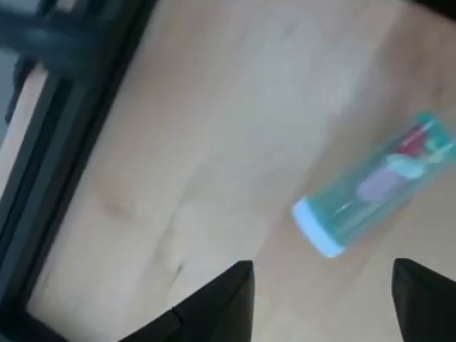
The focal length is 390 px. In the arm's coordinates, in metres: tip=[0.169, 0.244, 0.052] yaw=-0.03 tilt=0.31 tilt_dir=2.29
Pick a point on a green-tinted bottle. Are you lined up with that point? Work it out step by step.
Green-tinted bottle: at (373, 197)
Going straight down, the gripper lands at: (337, 247)
Offset right in the image ≈ 0.013 m
Offset up in the image ≈ 0.017 m
Image right, in the arm's axes = (cos(yaw), sin(yaw)) = (cos(-0.03), sin(-0.03)) = (1.000, -0.030)
Image up, in the arm's axes = (-sin(yaw), cos(yaw)) = (0.030, 1.000)
Move = offset right * image right + offset up * image up = 0.013 * (1.000, -0.030) + 0.017 * (0.030, 1.000) = (0.014, 0.017) m
Goal = tip + move = (0.169, 0.244) + (0.014, 0.017) = (0.183, 0.261) m
Distance to move = sqrt(0.014^2 + 0.017^2) = 0.022 m
Lined up (within 0.02 m)? 0.022 >= 0.02, so no
